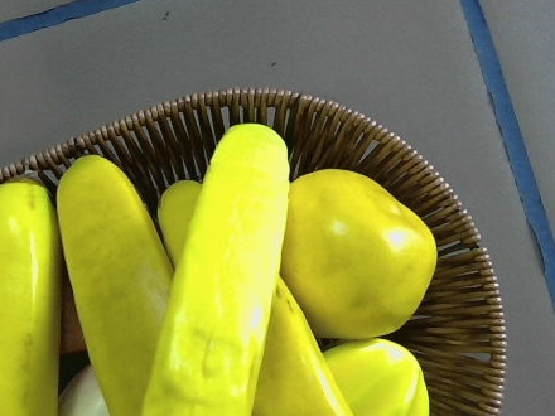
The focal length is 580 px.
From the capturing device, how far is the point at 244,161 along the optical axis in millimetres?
218

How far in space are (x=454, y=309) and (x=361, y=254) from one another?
74mm

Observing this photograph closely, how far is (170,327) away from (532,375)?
0.22 m

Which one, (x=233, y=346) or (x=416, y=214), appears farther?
(x=416, y=214)

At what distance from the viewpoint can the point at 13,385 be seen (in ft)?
0.67

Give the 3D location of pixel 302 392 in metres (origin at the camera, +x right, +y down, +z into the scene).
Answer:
(0.008, 0.064, 0.202)

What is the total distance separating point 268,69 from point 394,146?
8.6cm

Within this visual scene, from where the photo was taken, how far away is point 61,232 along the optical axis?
0.756ft

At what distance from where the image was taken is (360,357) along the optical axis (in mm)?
251

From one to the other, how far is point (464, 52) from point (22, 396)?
0.886 feet

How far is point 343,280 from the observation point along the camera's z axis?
0.24 m

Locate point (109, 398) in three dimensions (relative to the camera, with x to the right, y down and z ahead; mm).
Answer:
(-60, 68, 204)

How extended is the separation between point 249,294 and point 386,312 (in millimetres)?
81

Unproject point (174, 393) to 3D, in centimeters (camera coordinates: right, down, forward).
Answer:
(-2.9, 5.3, 16.3)

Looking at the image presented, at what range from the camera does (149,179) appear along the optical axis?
0.30m

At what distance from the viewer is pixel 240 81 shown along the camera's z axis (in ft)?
1.03

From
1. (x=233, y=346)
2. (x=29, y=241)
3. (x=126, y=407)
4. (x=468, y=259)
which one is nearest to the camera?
(x=233, y=346)

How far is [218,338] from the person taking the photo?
0.559 feet

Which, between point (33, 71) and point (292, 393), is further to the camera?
point (33, 71)

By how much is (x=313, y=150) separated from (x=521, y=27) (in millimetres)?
134

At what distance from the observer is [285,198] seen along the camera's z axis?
0.22 metres

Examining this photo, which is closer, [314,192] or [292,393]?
[292,393]

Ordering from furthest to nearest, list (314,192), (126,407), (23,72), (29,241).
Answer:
(23,72), (314,192), (29,241), (126,407)
